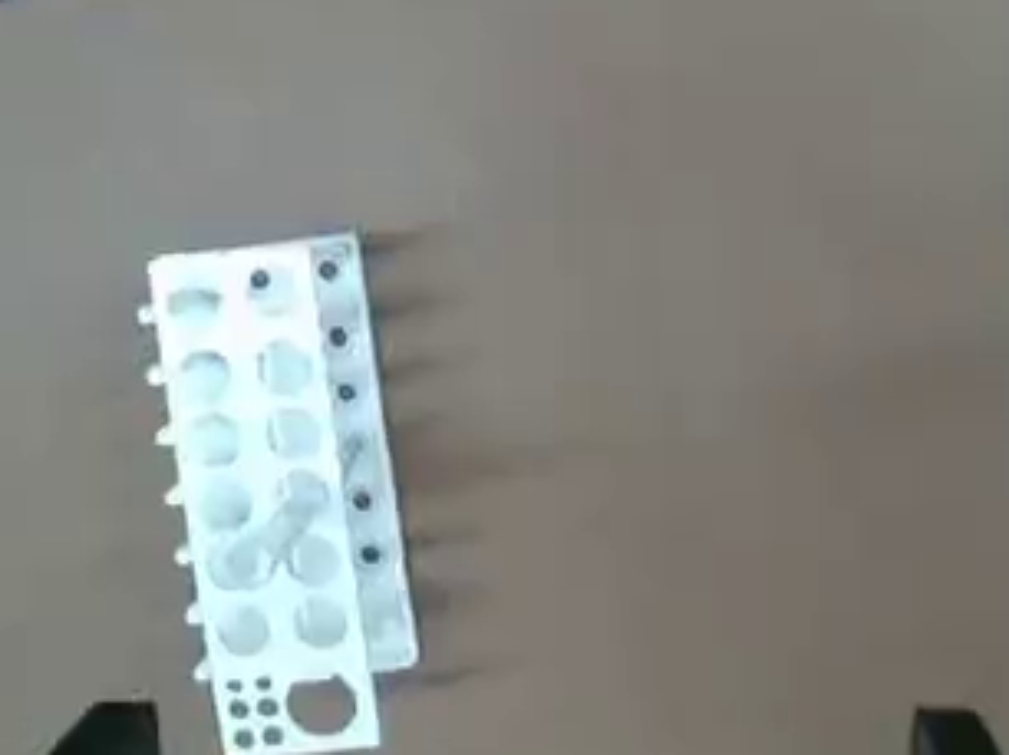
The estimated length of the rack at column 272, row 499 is 21.9 centimetres.
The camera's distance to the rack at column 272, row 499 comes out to 54.9 centimetres.
